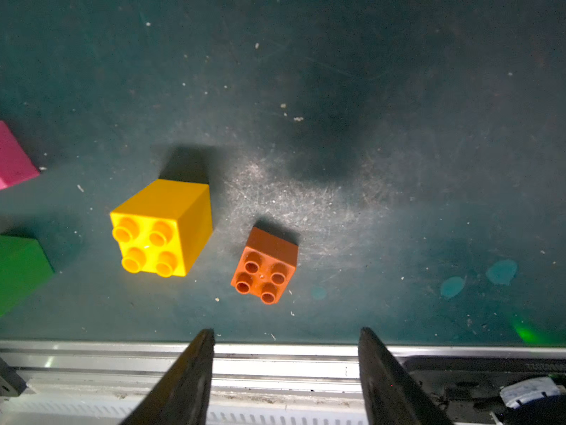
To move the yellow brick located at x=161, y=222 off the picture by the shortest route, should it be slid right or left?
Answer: left
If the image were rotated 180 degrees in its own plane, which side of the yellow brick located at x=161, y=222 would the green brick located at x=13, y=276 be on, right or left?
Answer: right
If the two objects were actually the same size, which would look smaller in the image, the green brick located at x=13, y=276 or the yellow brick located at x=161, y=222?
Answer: the green brick
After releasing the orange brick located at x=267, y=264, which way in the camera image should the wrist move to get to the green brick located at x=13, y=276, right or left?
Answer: left
